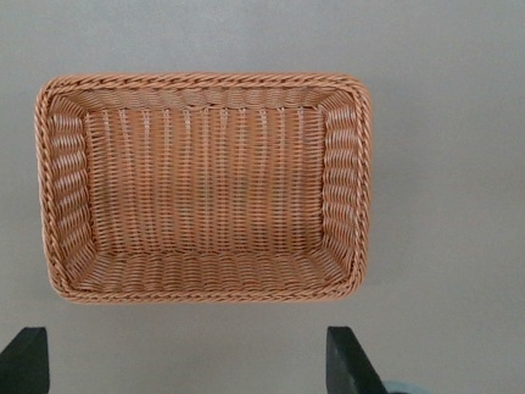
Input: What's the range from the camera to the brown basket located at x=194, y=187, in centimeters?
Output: 54.5 centimeters
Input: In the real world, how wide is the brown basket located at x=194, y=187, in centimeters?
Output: 23.9 centimeters
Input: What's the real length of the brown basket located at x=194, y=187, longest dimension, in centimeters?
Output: 33.7 centimeters
